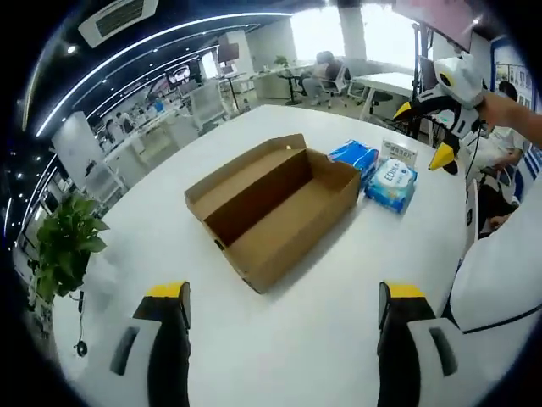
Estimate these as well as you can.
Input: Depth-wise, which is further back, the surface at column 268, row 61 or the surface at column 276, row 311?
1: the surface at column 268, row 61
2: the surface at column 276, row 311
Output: 1
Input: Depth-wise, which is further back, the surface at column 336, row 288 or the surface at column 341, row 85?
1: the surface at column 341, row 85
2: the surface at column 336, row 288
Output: 1
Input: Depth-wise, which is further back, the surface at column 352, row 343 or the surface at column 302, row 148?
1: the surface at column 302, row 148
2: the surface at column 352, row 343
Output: 1
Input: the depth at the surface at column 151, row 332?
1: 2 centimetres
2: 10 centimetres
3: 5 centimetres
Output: 3
